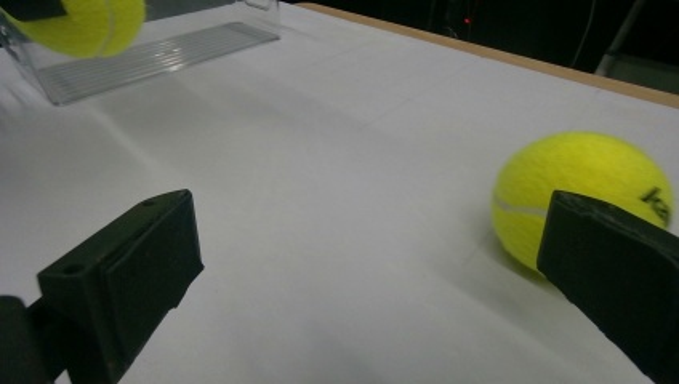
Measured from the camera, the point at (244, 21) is 385 mm away.
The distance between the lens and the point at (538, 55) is 1417 mm.
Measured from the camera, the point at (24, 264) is 165 mm away.
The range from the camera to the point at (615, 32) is 1205 mm.
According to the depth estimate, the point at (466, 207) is 202 mm from the camera.
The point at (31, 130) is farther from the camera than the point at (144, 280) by 187 mm.
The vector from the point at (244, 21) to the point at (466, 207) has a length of 325 mm.
